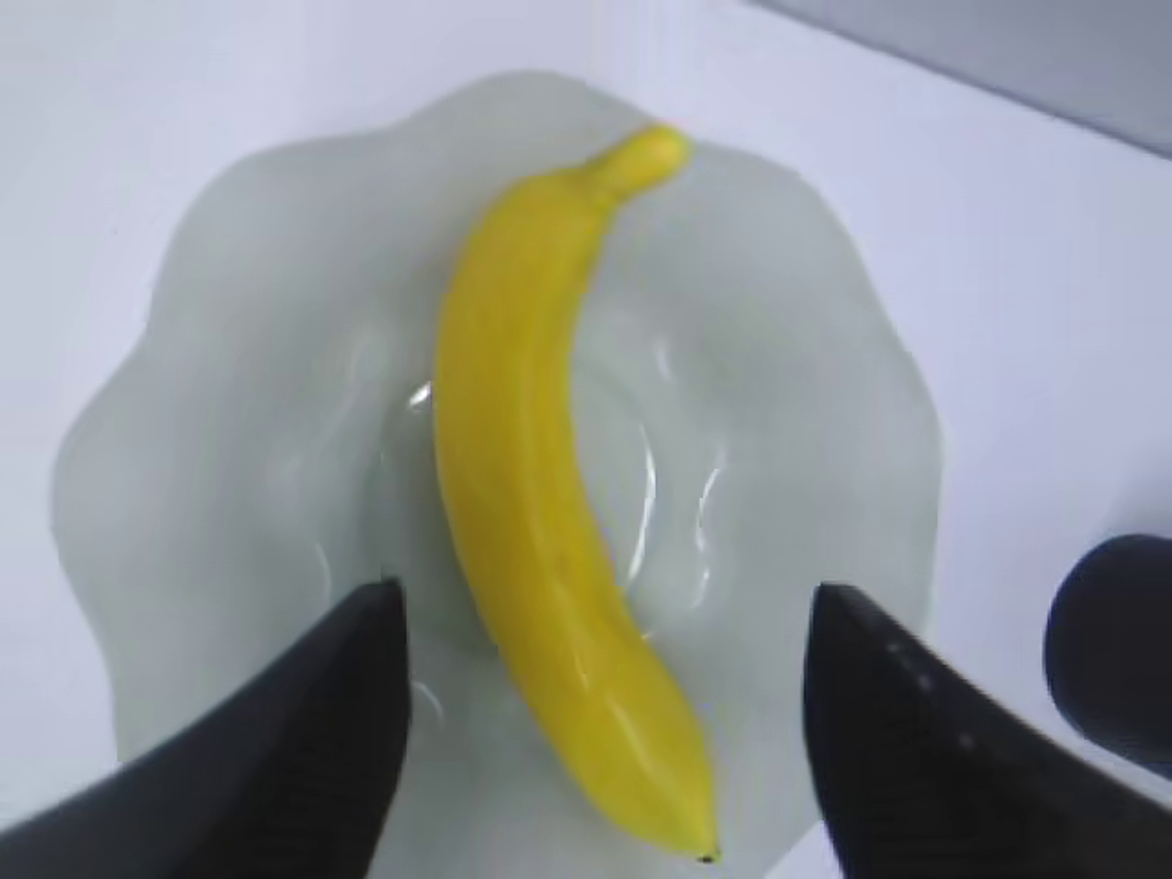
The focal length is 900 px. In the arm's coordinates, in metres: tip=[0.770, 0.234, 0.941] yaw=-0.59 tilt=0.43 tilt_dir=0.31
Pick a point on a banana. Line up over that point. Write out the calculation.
Banana: at (550, 495)
Going straight down, the gripper lands at: (468, 522)
Gap right in the image ≈ 0.022 m
Gap up in the image ≈ 0.007 m
Image right, in the arm's axes = (cos(yaw), sin(yaw)) = (cos(-0.59), sin(-0.59)) = (0.831, -0.556)
Image up, in the arm's axes = (-sin(yaw), cos(yaw)) = (0.556, 0.831)
Move = gap right × image right + gap up × image up = 0.022 × (0.831, -0.556) + 0.007 × (0.556, 0.831) = (0.022, -0.006) m
Goal = tip + move = (0.770, 0.234) + (0.022, -0.006) = (0.792, 0.228) m
Length of the move = √(0.022² + (-0.006)²) = 0.023 m
Lined up before the move (within 0.02 m)? 0.023 ≥ 0.02, so no
